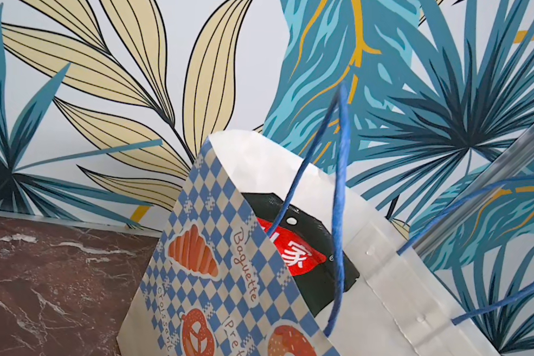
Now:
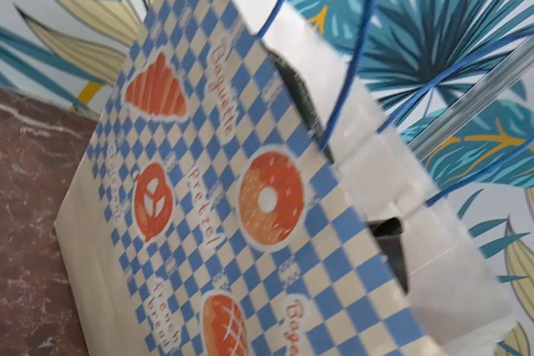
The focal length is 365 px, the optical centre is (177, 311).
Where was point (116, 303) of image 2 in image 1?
out of view
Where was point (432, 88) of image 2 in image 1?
[470, 149]
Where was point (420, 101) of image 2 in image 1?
[459, 161]
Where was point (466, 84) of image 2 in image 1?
[507, 140]
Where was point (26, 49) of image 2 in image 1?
[87, 192]
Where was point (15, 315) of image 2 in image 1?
out of view
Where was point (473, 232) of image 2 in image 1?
out of view
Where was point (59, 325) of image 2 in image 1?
out of view
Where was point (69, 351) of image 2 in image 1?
out of view
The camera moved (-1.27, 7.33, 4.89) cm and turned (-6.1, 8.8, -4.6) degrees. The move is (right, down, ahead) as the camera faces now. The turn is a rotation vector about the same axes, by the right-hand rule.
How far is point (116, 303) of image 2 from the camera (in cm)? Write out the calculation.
Match in image 1: out of view, so can't triangulate
Depth by eye ~ 32.3 cm
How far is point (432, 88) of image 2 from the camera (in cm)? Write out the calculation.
Match in image 1: (470, 149)
Lens distortion: small, but non-square pixels can throw off triangulation
Depth by eye ~ 68.7 cm
